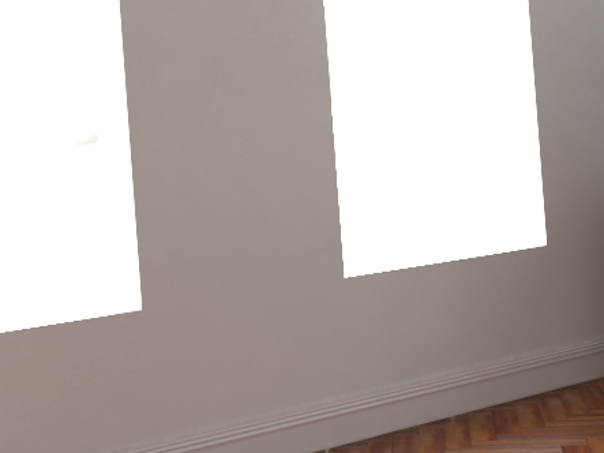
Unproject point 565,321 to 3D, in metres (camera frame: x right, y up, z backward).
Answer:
(1.62, -0.58, -7.71)

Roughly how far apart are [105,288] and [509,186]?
11.6 meters

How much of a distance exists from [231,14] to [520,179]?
248cm

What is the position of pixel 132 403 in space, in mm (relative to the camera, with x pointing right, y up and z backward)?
(-807, -838, -5782)

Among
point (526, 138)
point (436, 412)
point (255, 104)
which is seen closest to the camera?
point (255, 104)

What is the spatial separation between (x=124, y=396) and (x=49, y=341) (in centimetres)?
48

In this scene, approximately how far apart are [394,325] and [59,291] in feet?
41.0

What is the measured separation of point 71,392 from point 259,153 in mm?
1564

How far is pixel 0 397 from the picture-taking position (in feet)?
17.6

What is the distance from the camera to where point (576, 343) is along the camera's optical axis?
7776 millimetres

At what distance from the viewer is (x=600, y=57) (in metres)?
7.93

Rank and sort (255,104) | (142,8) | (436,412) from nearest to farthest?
(142,8)
(255,104)
(436,412)

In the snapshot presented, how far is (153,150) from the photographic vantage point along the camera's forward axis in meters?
5.83

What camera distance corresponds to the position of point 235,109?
6.13m

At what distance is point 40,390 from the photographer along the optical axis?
5.48 m

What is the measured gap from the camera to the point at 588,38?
309 inches

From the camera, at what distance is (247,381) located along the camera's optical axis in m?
6.20

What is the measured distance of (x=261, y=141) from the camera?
624 cm

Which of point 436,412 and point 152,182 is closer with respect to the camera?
point 152,182

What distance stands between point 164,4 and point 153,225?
3.57 feet

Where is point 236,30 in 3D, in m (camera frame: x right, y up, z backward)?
(-0.33, 1.00, -6.13)

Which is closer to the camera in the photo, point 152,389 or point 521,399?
point 152,389
